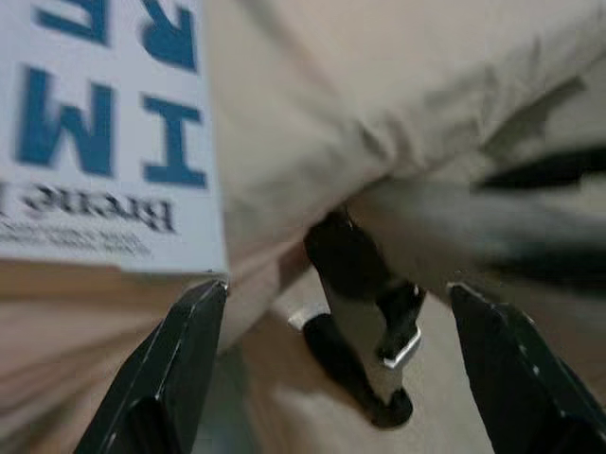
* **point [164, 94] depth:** 150 millimetres.
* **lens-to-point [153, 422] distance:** 68 millimetres.
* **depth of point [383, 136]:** 239 millimetres.
